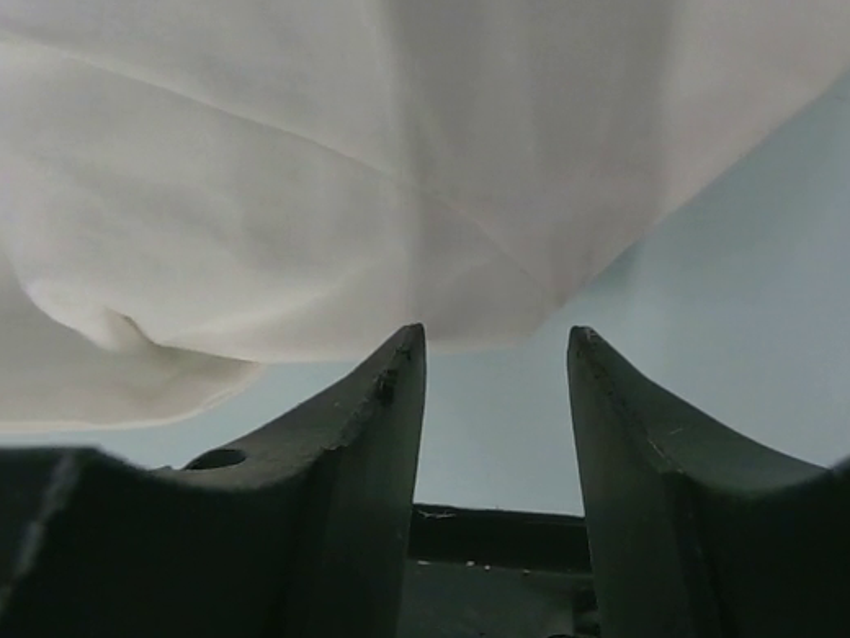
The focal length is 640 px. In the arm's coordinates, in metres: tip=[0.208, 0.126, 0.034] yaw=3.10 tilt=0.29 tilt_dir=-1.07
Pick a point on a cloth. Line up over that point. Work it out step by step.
Cloth: at (295, 113)
Where the gripper would land: (505, 295)
Offset right in the image ≈ -0.045 m
Offset up in the image ≈ 0.048 m
Image right, in the arm's axes = (cos(yaw), sin(yaw)) = (cos(3.10), sin(3.10)) = (-0.999, 0.042)
Image up, in the arm's axes = (-sin(yaw), cos(yaw)) = (-0.042, -0.999)
Move = offset right · image right + offset up · image up = -0.045 · (-0.999, 0.042) + 0.048 · (-0.042, -0.999) = (0.043, -0.050) m
Target = tip + move = (0.208, 0.126) + (0.043, -0.050) = (0.251, 0.076) m
Length of the move = √(0.043² + (-0.050)²) = 0.066 m
Lined up already (within 0.02 m)? 0.066 ≥ 0.02, so no
